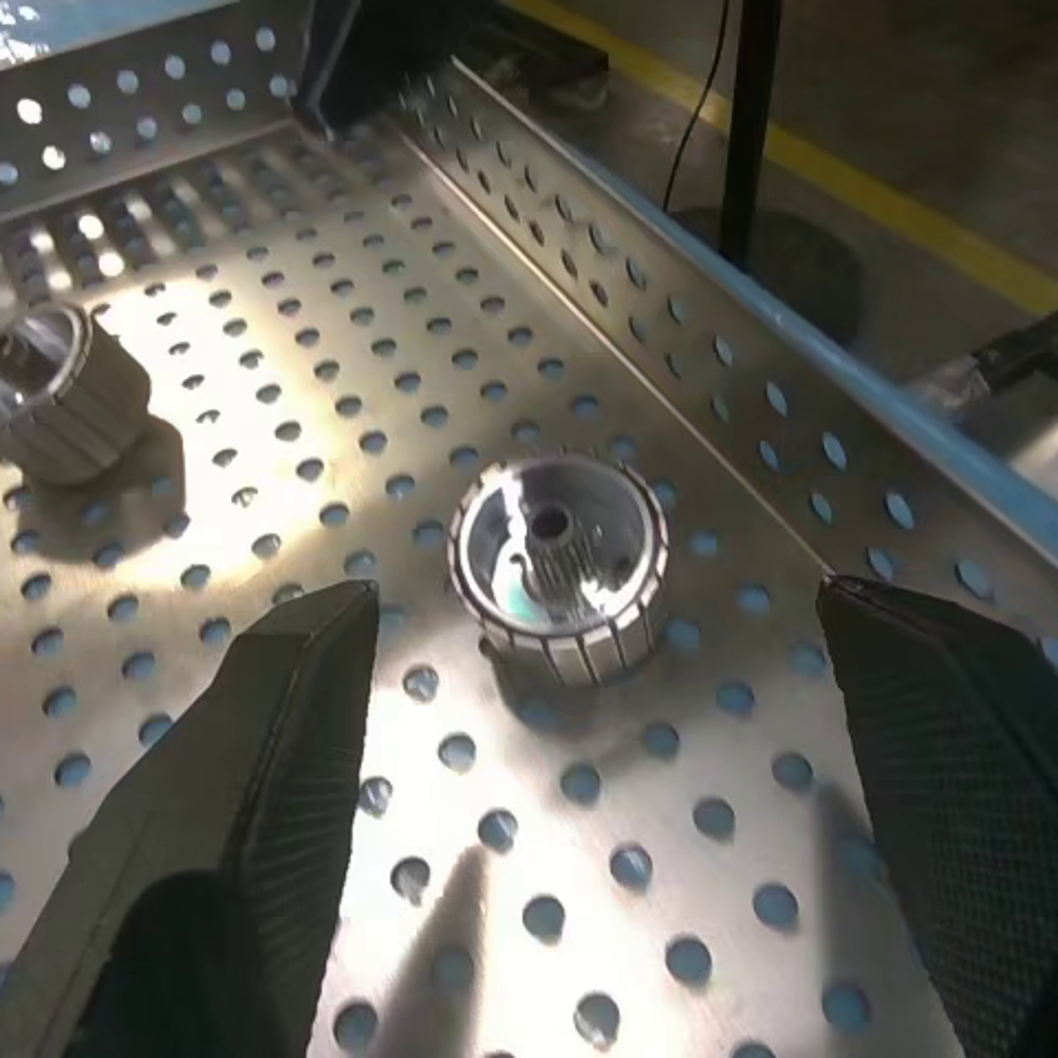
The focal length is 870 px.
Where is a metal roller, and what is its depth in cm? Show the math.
Location: (51, 395)
Edges: (11, 460), (100, 329)
Span in pixels = √((100 - 11)² + (460 - 329)²) = 158 px
Real span ≈ 3.4 cm
Depth = focal length · real span / span in pixels = 870 · 3.4 / 158 = 18.7 cm
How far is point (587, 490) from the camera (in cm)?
14.4
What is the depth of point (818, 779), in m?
0.130
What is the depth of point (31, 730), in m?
0.151
